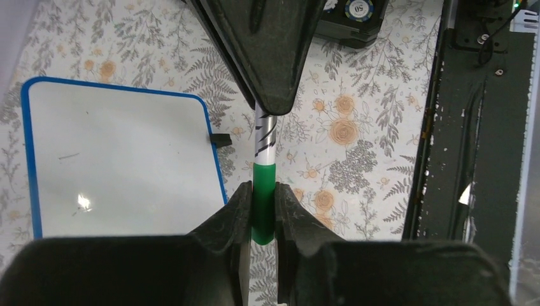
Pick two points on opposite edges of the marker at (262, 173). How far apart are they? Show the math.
Real size: about 1.0 cm
Endpoints: (253, 173), (275, 174)
Apparent size = sqrt((275 - 253)^2 + (174 - 173)^2) = 22 px
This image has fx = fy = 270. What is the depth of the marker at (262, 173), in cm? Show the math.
Depth = focal length * real size / apparent size = 270 * 1.0 / 22 = 12.3 cm
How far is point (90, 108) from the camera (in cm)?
30.3
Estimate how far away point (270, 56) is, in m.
0.105
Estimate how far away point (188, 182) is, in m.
0.360
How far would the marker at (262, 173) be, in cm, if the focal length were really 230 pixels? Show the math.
Depth = focal length * real size / apparent size = 230 * 1.0 / 22 = 10.5 cm
